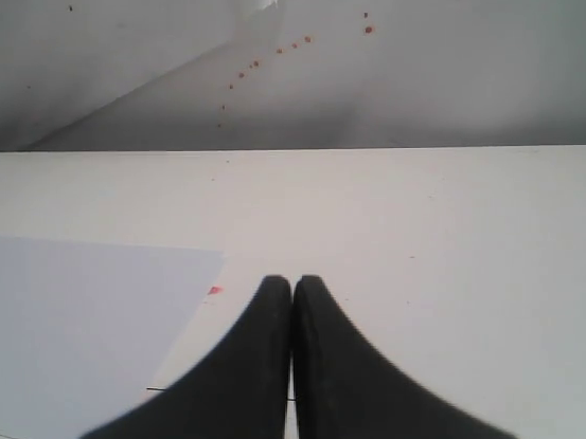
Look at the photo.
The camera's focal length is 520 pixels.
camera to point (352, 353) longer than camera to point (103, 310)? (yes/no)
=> No
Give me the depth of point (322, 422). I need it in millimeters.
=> 62 millimeters
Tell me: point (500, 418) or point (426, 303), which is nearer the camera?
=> Point (500, 418)
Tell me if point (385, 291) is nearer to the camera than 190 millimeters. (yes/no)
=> No
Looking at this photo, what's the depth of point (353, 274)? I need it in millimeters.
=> 464 millimeters
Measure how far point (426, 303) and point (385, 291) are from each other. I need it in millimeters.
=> 34 millimeters
